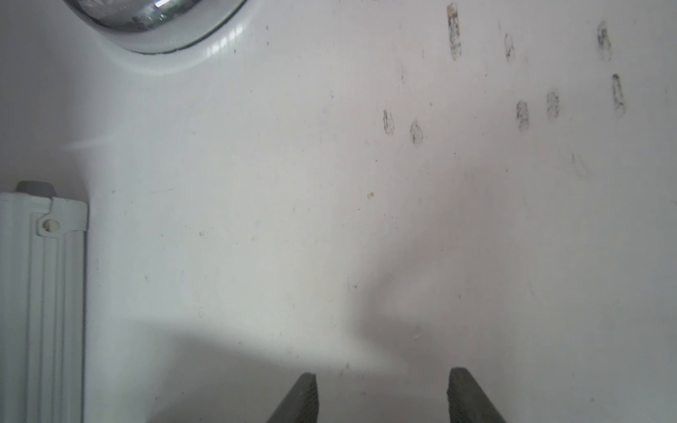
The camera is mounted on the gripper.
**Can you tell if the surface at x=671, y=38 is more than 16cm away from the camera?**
no

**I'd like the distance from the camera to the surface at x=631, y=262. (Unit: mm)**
It's about 89mm away.

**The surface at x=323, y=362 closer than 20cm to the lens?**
yes

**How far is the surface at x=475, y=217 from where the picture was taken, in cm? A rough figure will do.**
That's 11cm.

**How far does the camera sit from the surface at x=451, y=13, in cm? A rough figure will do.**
It's 11cm away.

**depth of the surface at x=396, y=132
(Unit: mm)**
That's 117mm.

